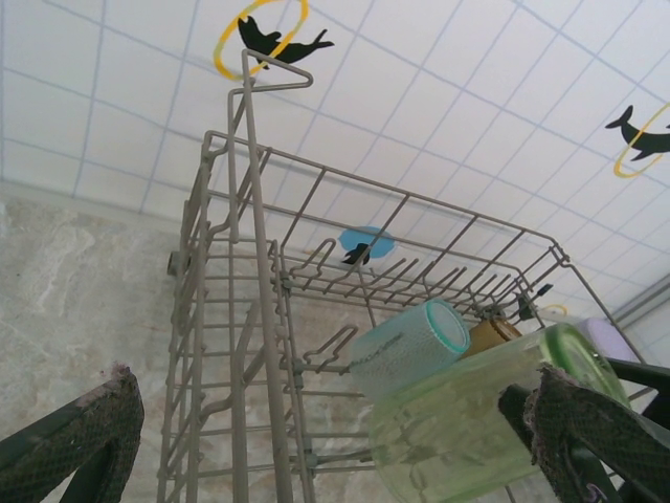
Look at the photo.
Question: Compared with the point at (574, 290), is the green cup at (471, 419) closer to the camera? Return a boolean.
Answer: true

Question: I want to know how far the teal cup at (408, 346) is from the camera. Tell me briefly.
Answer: 35.8 cm.

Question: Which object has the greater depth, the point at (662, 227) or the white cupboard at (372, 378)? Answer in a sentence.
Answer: No white cupboard in view, so I can't say.

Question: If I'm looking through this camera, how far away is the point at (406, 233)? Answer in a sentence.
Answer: It's 61.2 cm away.

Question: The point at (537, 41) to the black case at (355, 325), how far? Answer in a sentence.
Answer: I'd need a view that shows the black case, and this one doesn't.

